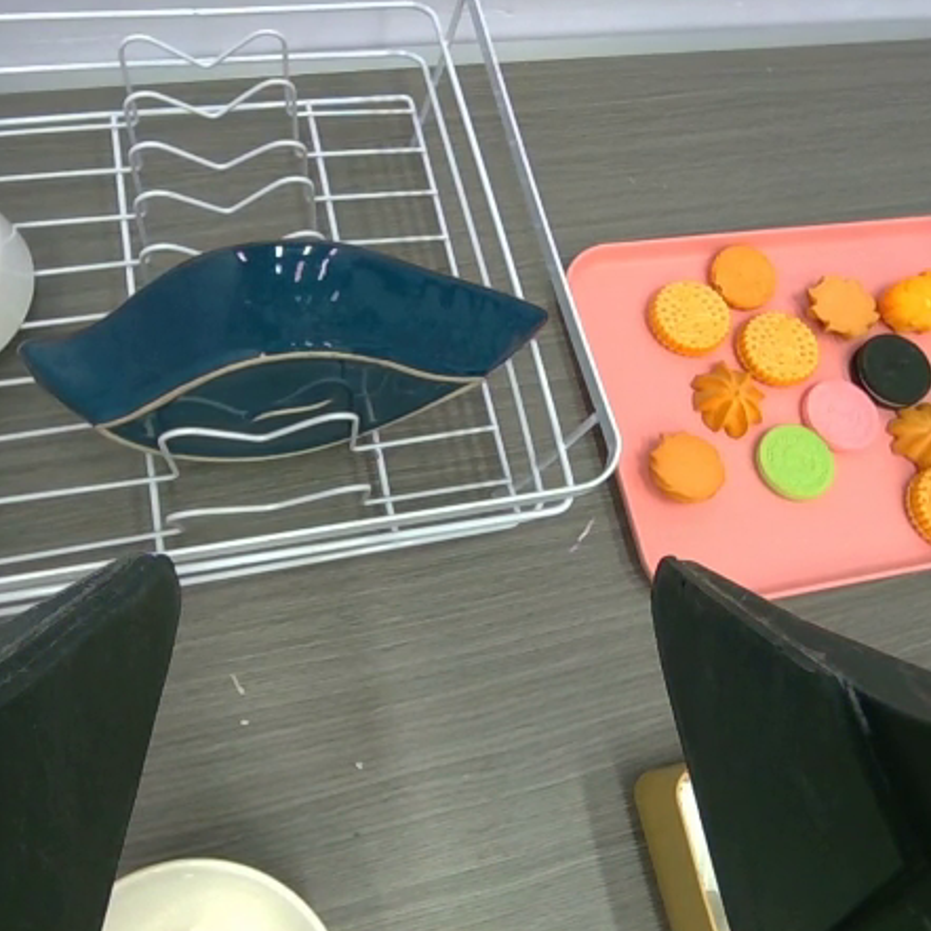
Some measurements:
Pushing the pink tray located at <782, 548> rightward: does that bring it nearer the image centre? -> no
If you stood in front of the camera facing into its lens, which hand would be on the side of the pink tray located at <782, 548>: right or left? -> left
